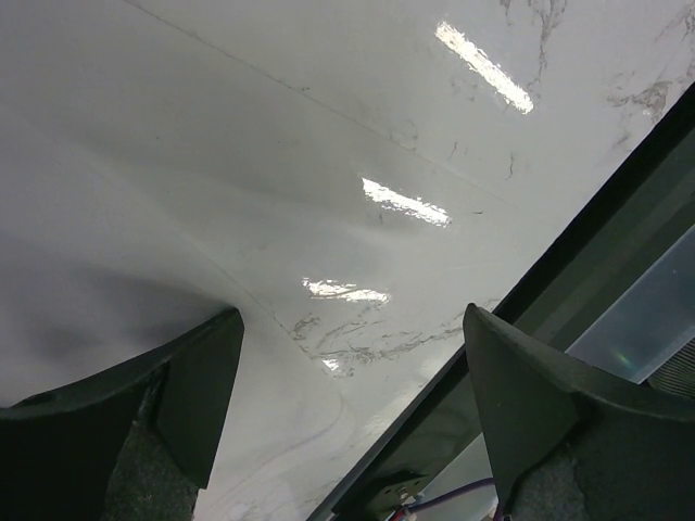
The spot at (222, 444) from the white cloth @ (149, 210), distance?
About 13.8 cm
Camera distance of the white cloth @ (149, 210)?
About 11.1 cm
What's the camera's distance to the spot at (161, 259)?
About 12.2 cm
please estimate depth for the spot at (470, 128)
About 14.8 cm
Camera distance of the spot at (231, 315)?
About 13.8 cm
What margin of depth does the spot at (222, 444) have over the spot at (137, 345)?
About 6.5 cm
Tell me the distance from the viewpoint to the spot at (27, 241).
About 10.1 cm
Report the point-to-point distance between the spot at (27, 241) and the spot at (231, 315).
About 5.8 cm
